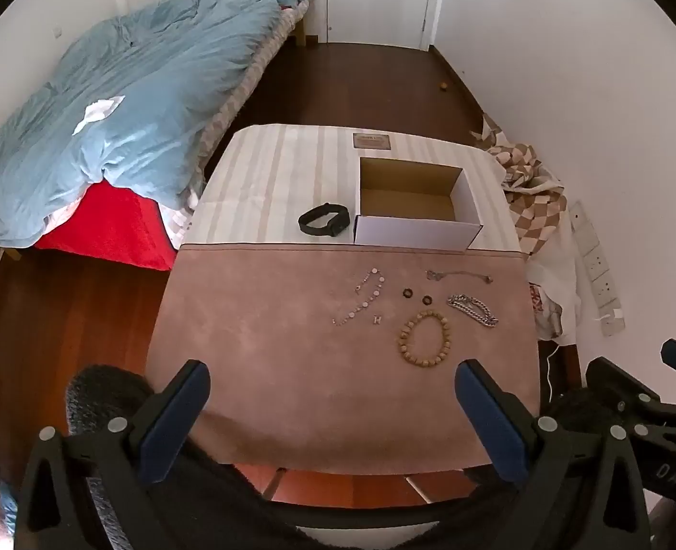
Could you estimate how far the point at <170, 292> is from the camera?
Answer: Roughly 390 millimeters.
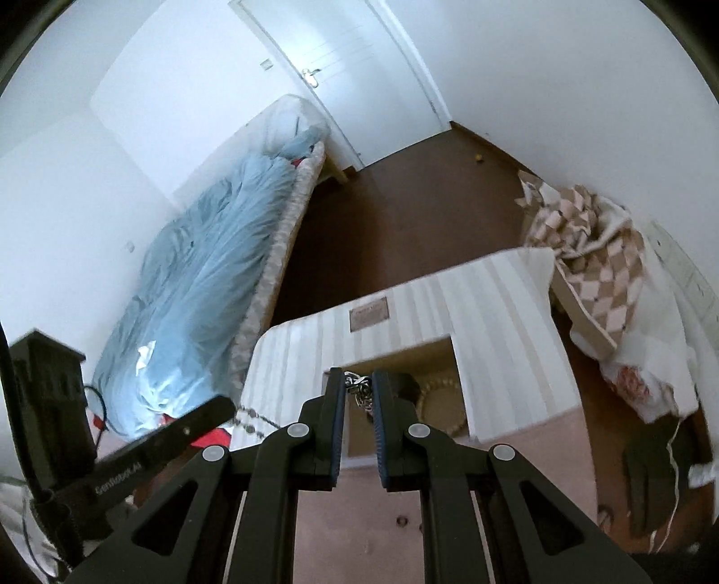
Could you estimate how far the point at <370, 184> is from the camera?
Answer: Roughly 1949 millimeters.
